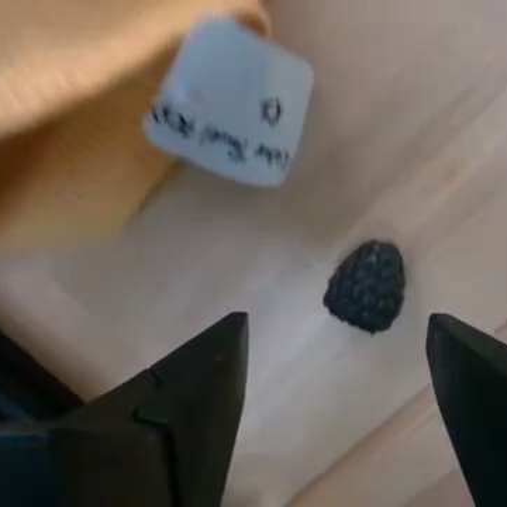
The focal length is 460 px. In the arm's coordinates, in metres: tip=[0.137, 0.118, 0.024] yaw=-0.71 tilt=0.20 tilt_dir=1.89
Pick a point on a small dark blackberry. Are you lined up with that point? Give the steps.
Small dark blackberry: at (364, 295)
Going straight down, the gripper lands at: (355, 304)
Offset right in the picture: about 0.002 m
Offset up in the picture: about 0.003 m
Picture right, in the arm's axes = (cos(yaw), sin(yaw)) = (cos(-0.71), sin(-0.71)) = (0.758, -0.652)
Picture up, in the arm's axes = (-sin(yaw), cos(yaw)) = (0.652, 0.758)
Move = offset right * picture right + offset up * picture up = 0.002 * (0.758, -0.652) + 0.003 * (0.652, 0.758) = (0.003, 0.001) m
Target = tip + move = (0.137, 0.118) + (0.003, 0.001) = (0.140, 0.119) m
Length of the move = sqrt(0.003^2 + 0.001^2) = 0.003 m
Lined up (within 0.02 m)? 0.003 < 0.02, so yes
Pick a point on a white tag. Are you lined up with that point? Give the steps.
White tag: at (226, 117)
Going straight down, the gripper lands at: (355, 304)
Offset right in the picture: about -0.031 m
Offset up in the picture: about 0.051 m
Picture right, in the arm's axes = (cos(yaw), sin(yaw)) = (cos(-0.71), sin(-0.71)) = (0.758, -0.652)
Picture up, in the arm's axes = (-sin(yaw), cos(yaw)) = (0.652, 0.758)
Move = offset right * picture right + offset up * picture up = -0.031 * (0.758, -0.652) + 0.051 * (0.652, 0.758) = (0.010, 0.059) m
Target = tip + move = (0.137, 0.118) + (0.010, 0.059) = (0.147, 0.177) m
Length of the move = sqrt(0.010^2 + 0.059^2) = 0.060 m
Lined up (within 0.02 m)? 0.060 >= 0.02, so no
